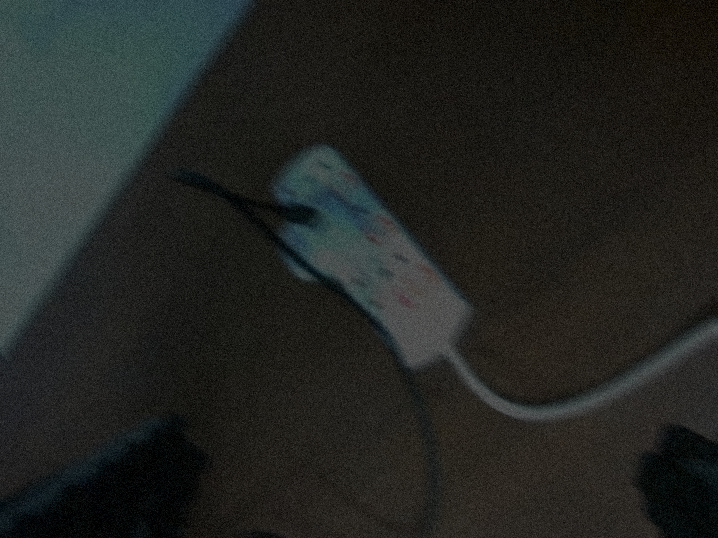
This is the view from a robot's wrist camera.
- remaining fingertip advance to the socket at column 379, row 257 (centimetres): 28.2
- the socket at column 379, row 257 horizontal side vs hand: left
